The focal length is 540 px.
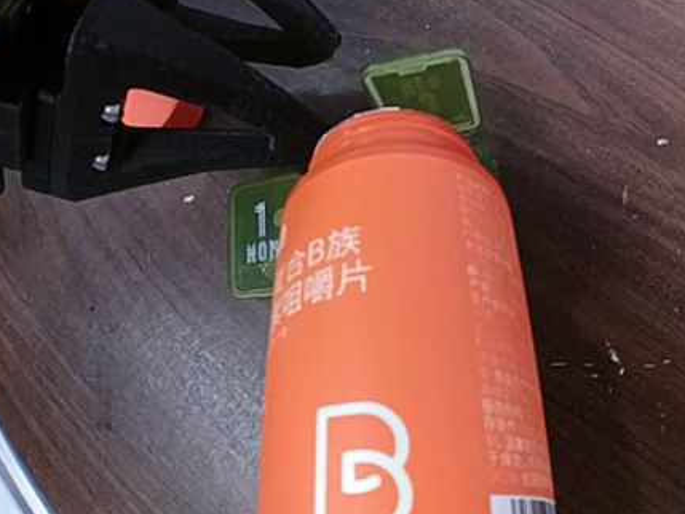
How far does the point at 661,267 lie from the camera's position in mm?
151

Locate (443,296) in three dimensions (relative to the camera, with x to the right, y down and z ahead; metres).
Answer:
(0.016, 0.006, 0.084)

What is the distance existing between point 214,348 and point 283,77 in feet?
0.368

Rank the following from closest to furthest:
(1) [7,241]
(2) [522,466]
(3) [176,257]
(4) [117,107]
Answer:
(2) [522,466], (4) [117,107], (3) [176,257], (1) [7,241]

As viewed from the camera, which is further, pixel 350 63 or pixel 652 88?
pixel 350 63

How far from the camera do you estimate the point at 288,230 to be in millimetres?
108

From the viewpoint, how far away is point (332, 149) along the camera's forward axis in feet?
0.368

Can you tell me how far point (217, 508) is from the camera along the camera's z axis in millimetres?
182

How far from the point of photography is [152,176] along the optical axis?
0.492 feet

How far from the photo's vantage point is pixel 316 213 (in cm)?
10.0

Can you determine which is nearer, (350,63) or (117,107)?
(117,107)

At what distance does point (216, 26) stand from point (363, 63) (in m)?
0.060

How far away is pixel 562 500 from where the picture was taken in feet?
0.476

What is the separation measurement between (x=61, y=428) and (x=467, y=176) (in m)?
0.211

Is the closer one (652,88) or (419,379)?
(419,379)

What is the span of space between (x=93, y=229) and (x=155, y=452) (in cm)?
10.5

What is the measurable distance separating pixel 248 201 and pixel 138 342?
0.267 feet

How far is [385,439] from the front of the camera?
72 mm

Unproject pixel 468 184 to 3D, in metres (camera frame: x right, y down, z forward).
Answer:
(0.024, -0.014, 0.100)

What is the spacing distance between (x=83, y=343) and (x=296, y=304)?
17.0 cm

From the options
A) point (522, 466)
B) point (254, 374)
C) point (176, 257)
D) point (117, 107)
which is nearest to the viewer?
point (522, 466)

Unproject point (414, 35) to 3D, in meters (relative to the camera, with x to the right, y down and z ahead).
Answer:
(0.027, -0.087, 0.200)

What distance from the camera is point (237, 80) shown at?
0.126m
